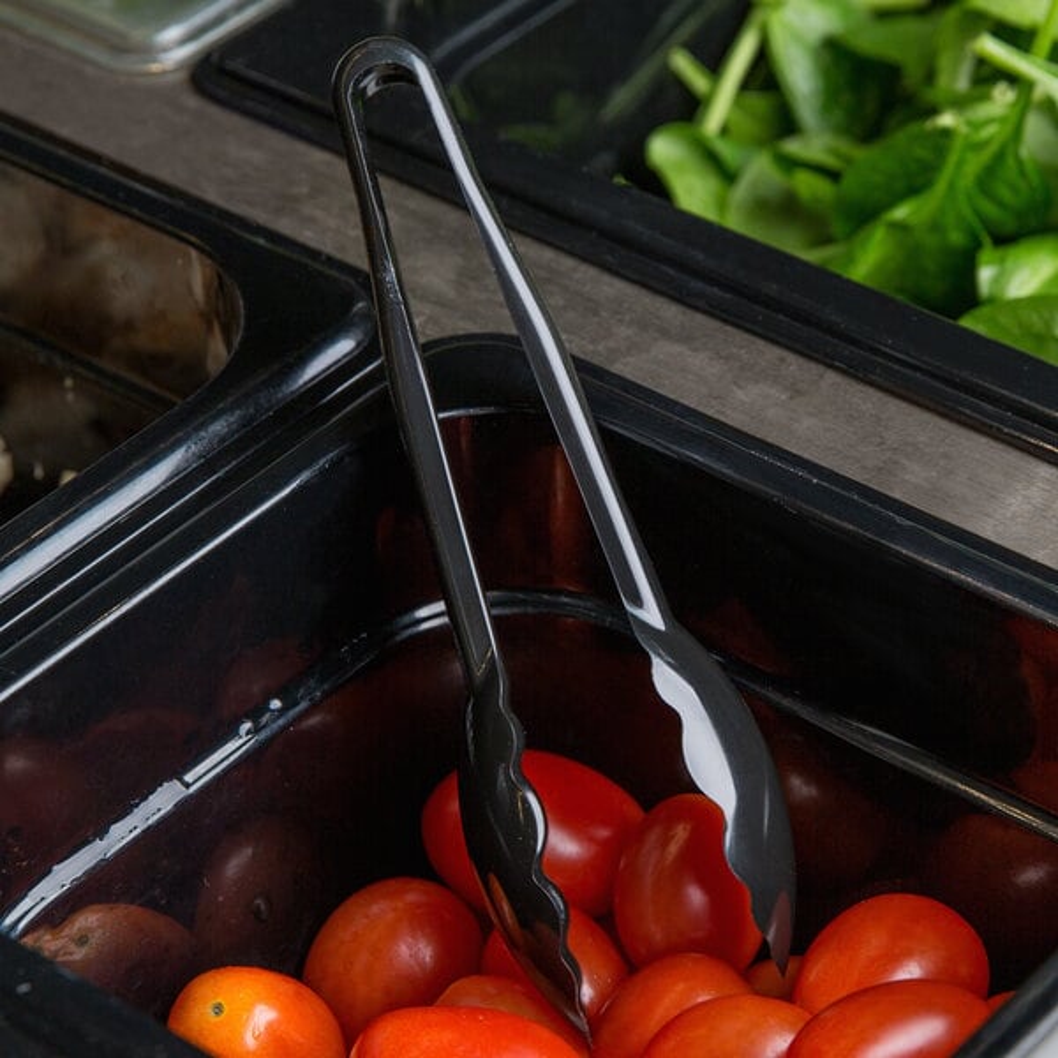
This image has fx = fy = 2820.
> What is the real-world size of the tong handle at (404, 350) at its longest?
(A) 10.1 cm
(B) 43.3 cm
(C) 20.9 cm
A
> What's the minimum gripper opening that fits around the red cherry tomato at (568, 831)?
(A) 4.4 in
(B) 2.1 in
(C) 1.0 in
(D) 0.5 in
C
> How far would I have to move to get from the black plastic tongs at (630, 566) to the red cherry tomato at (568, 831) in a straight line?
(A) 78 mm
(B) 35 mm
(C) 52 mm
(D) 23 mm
C
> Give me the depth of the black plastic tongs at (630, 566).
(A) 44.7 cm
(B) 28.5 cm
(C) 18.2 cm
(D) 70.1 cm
A
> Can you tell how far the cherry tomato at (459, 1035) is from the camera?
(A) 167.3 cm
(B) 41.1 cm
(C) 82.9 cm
B
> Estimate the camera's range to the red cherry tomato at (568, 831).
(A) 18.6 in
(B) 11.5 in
A
